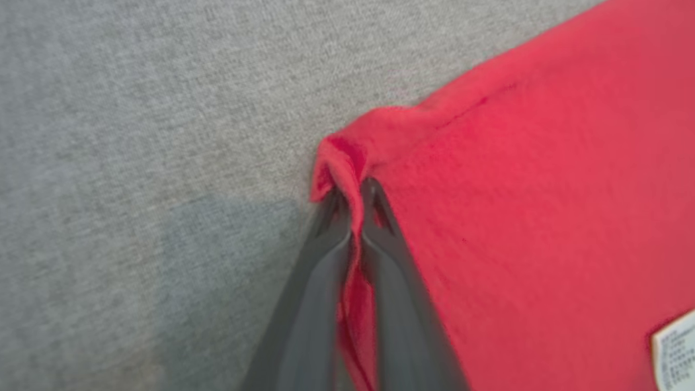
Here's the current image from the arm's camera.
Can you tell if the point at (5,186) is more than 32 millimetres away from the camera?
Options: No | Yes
Yes

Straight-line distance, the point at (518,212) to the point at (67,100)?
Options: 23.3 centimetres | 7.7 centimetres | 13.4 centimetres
13.4 centimetres

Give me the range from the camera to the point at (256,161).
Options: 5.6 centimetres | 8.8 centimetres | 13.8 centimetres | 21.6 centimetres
8.8 centimetres

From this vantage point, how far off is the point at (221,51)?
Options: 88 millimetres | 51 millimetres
88 millimetres

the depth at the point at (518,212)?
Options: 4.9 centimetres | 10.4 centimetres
10.4 centimetres

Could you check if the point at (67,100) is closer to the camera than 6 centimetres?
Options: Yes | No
No

